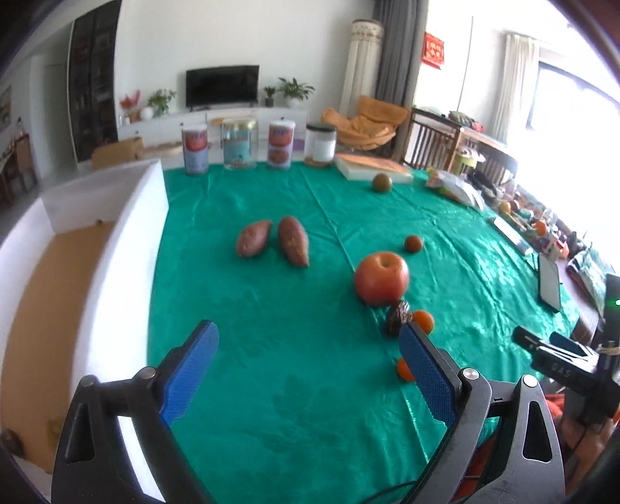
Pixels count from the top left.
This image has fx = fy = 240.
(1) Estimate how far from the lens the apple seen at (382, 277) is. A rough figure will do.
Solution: 26cm
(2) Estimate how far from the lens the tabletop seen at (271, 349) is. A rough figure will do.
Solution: 23cm
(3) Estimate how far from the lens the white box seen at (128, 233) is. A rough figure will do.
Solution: 20cm
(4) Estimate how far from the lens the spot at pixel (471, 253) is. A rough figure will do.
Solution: 40cm
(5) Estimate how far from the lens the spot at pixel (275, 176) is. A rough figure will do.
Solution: 55cm
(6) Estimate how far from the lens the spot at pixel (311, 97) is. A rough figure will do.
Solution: 250cm
